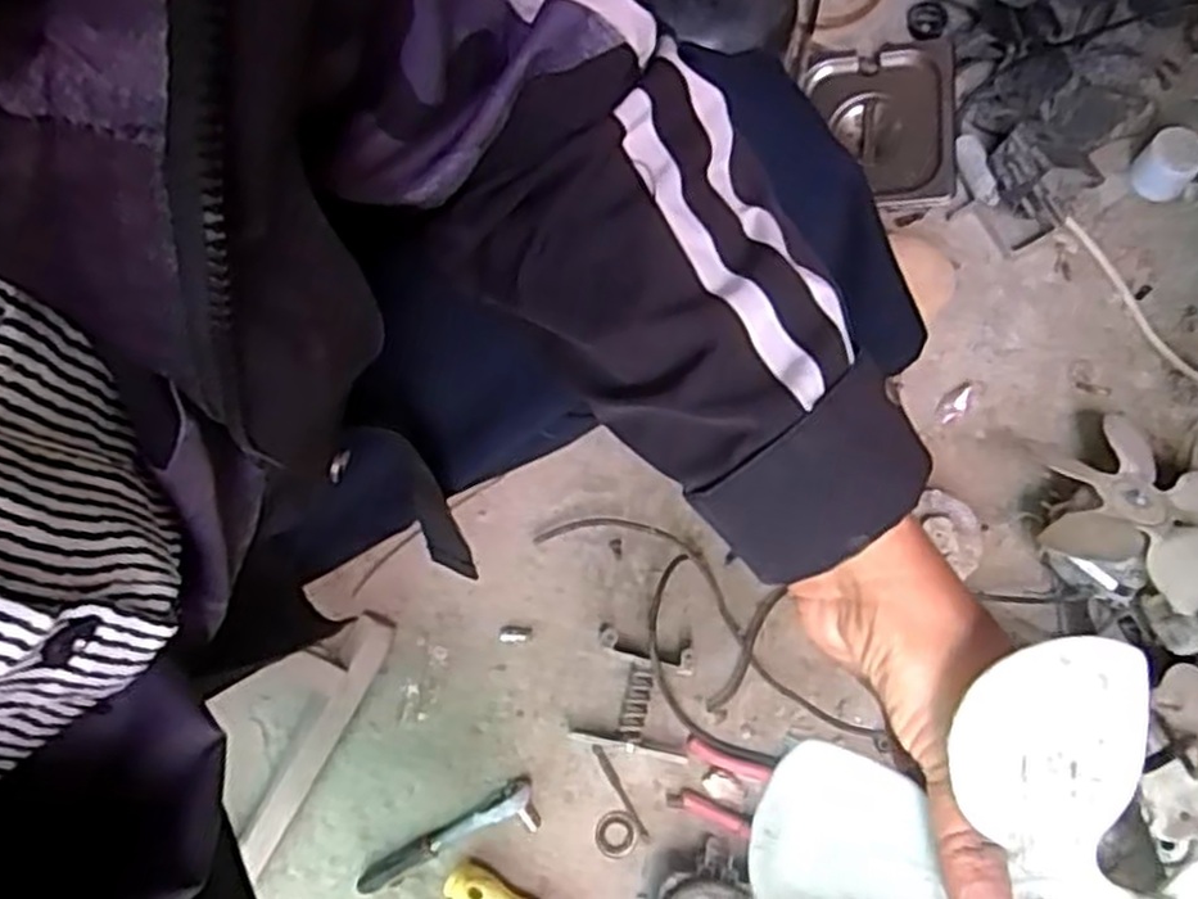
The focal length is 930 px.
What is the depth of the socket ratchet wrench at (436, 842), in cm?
73.4
